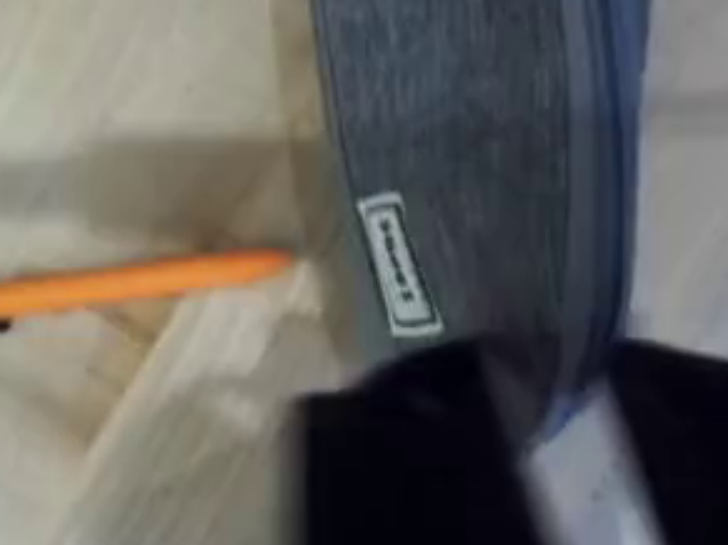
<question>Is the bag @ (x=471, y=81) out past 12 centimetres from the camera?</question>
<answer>Yes.</answer>
